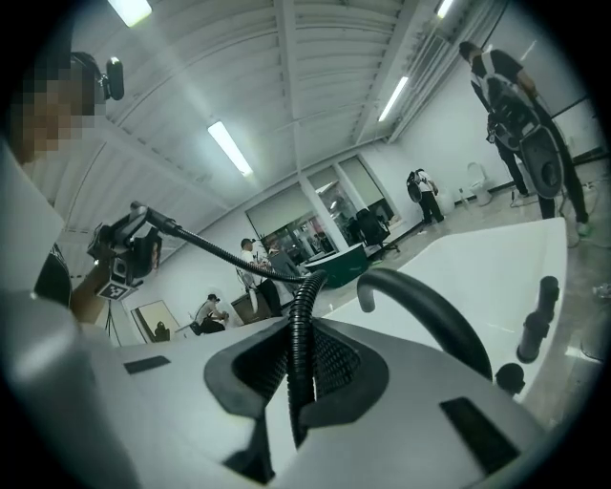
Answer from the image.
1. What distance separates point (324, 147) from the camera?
299.9 cm
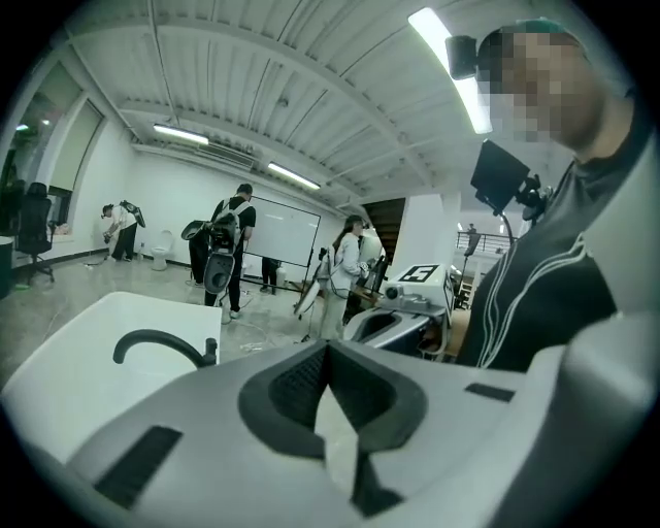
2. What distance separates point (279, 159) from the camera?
287.5 cm
